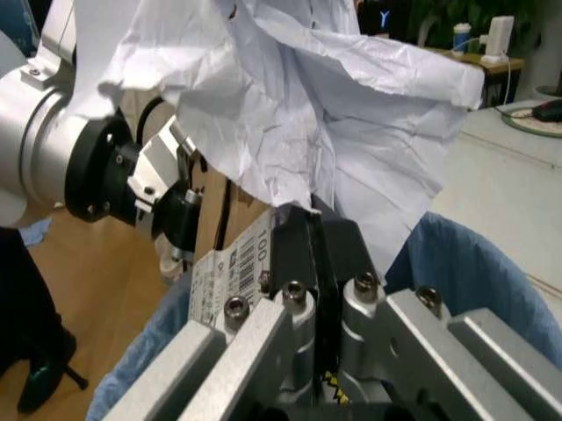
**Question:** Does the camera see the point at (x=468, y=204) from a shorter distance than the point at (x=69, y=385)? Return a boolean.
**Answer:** true

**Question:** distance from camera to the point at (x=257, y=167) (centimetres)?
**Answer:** 11.3cm

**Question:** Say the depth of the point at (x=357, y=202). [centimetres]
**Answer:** 13.7cm

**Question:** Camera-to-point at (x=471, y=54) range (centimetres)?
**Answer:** 164.9cm

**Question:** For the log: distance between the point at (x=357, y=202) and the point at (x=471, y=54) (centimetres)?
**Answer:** 199.2cm

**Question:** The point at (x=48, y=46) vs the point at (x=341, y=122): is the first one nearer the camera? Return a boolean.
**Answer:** false

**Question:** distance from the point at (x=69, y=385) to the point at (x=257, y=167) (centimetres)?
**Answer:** 151.8cm

